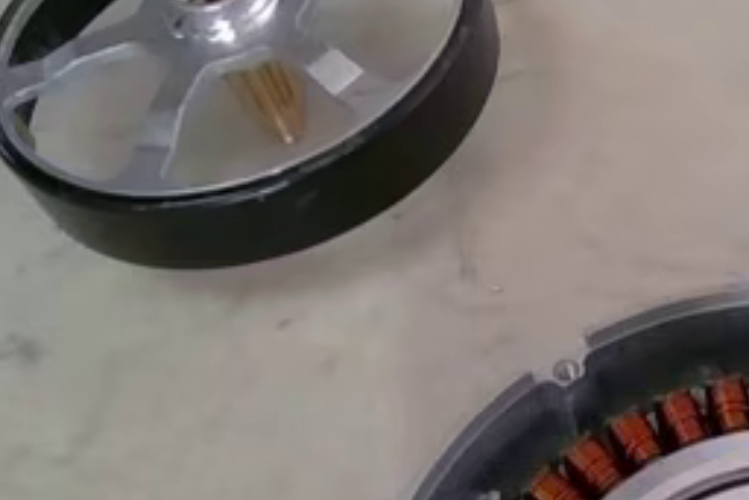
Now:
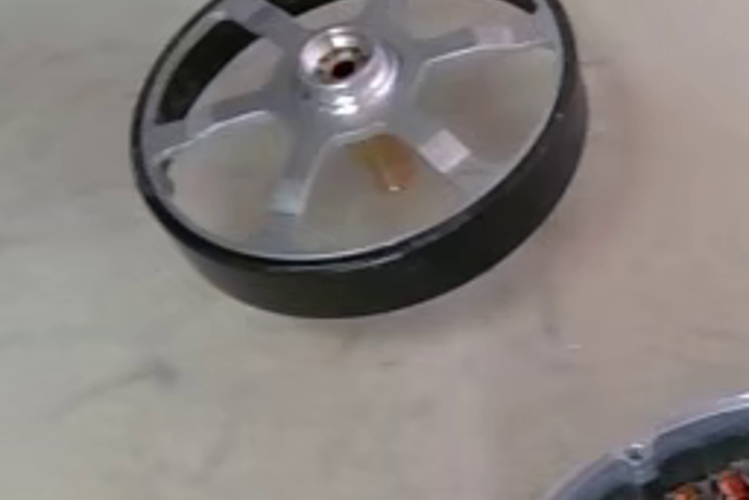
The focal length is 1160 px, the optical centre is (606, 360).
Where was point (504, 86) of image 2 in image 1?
[402, 6]
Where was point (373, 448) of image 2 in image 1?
[267, 413]
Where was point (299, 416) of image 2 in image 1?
[183, 384]
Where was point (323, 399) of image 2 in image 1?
[209, 364]
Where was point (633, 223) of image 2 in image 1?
[554, 158]
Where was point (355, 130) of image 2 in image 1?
[234, 56]
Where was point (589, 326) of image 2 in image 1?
[509, 266]
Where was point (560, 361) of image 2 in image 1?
[478, 305]
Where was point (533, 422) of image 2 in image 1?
[450, 372]
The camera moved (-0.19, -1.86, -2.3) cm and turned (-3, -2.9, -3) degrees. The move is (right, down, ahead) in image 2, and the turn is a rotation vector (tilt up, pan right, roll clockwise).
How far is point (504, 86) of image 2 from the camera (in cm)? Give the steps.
Match in image 1: (402, 6)
Lens distortion: small
Corrected for the turn = (402, 6) rotated by (3, 2.9, 3) degrees = (479, -68)
Shift in y = -68 - 86 = -154 px
Pixels from centre = -68 - 360 = -428 px
Depth = (focal length · move down - pixels from centre · move ahead) / shift = (1160 · (-1.86) - (-428) · (-2.3)) / (-154) = (-2157.6 - 984.4) / (-154) = -3142 / (-154) = 20.4 cm
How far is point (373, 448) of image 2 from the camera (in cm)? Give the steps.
Match in image 1: (267, 413)
Lens distortion: small
Corrected for the turn = (267, 413) rotated by (3, 2.9, 3) degrees = (329, 336)
Shift in y = 336 - 448 = -112 px
Pixels from centre = 336 - 360 = -24 px
Depth = (focal length · move down - pixels from centre · move ahead) / shift = (1160 · (-1.86) - (-24) · (-2.3)) / (-112) = (-2157.6 - 55.2) / (-112) = -2212.8 / (-112) = 19.8 cm
